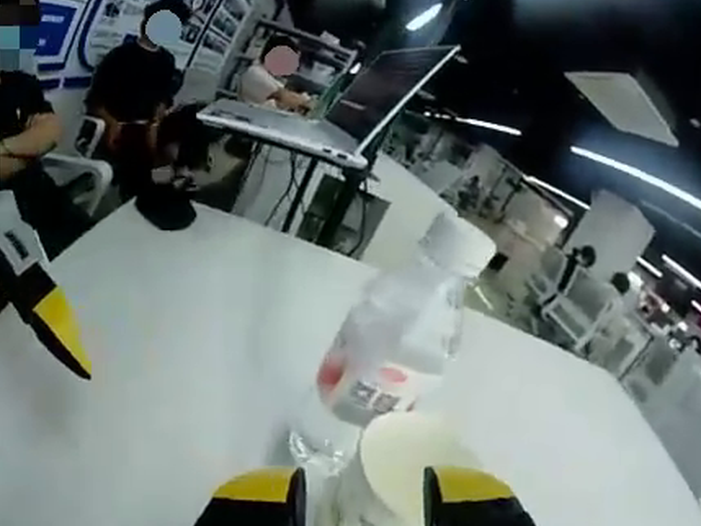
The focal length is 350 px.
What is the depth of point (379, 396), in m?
0.165
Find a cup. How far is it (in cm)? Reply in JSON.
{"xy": [371, 512], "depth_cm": 13.0}
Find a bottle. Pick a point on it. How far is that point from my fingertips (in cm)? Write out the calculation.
Where the fingertips would meet: at (389, 457), depth ≈ 12.8 cm
Bottle: at (397, 340), depth ≈ 15.6 cm
Forward = object depth − fingertip depth = 15.6 − 12.8 = 2.8 cm
Right of the fingertips ≈ 0.6 cm
Down from the fingertips ≈ -4.4 cm
Total distance = √(forward² + right² + down²) = √(2.8² + 0.6² + (-4.4)²) = 5.2 cm
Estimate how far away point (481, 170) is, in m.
4.696
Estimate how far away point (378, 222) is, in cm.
200.2
